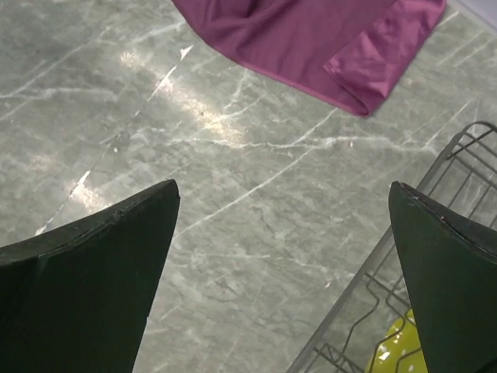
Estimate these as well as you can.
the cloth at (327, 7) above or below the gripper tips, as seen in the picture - Above.
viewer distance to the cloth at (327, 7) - 531 mm.
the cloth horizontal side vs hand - Right.
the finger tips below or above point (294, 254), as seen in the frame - Above.
